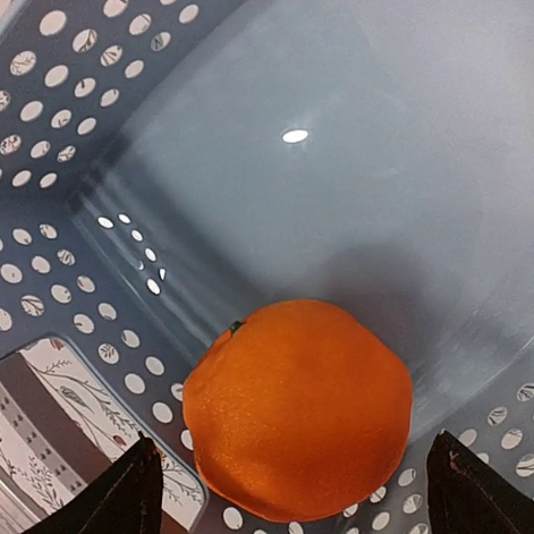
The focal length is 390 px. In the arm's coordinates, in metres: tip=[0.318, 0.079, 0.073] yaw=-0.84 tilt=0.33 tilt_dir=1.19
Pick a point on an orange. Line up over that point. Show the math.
Orange: pixel (298, 398)
Spot straight below the gripper: (293, 456)
Gap right in the image ~ 0.002 m
Gap up in the image ~ 0.019 m
Image right, in the arm's axes = (cos(yaw), sin(yaw)) = (cos(-0.84), sin(-0.84)) = (0.667, -0.745)
Image up, in the arm's axes = (-sin(yaw), cos(yaw)) = (0.745, 0.667)
Move = gap right * image right + gap up * image up = 0.002 * (0.667, -0.745) + 0.019 * (0.745, 0.667) = (0.015, 0.011) m
Target = tip + move = (0.318, 0.079) + (0.015, 0.011) = (0.333, 0.090) m
Distance to move = sqrt(0.015**2 + 0.011**2) = 0.019 m
Already lined up (within 0.02 m)? 0.019 < 0.02, so yes
